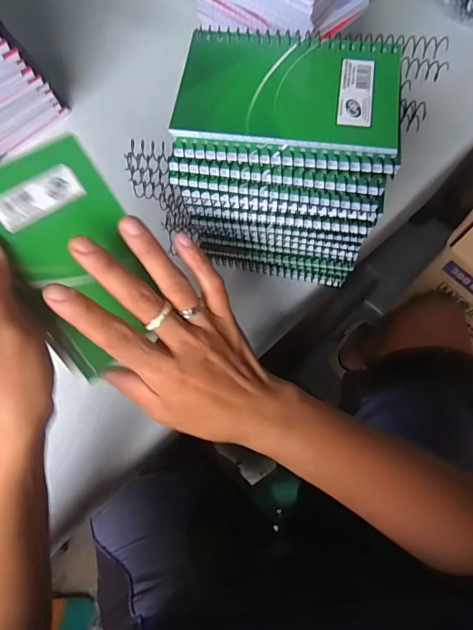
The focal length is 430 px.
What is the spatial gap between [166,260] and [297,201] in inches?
3.59

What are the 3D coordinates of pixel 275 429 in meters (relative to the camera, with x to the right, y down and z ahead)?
(0.024, 0.072, 0.275)

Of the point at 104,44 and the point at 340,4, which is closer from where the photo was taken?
the point at 340,4

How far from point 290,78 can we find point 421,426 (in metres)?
0.393

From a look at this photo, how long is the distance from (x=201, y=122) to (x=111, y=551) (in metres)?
0.449

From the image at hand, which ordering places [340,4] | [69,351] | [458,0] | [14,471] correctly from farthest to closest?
[458,0] > [340,4] > [69,351] > [14,471]

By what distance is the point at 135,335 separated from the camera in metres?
0.230

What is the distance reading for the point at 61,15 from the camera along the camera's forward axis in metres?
0.506

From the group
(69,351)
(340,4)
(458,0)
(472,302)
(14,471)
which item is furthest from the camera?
(472,302)

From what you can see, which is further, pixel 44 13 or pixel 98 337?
pixel 44 13

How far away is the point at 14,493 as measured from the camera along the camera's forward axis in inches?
8.79

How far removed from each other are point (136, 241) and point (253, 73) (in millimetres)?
127

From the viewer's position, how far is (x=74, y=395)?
366mm

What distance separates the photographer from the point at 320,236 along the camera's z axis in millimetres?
319

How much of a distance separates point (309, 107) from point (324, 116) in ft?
0.034

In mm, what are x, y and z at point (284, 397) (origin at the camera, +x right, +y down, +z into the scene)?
(30, 53, 279)

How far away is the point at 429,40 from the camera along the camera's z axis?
49.9 centimetres

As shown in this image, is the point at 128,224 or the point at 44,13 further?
the point at 44,13

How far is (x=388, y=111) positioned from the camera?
0.246m

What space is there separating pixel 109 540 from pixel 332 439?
0.333 m

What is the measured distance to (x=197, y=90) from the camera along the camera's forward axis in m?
0.255

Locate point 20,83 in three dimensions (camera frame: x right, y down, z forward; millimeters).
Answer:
(-204, -218, 392)

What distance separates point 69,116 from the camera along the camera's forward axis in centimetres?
46.4
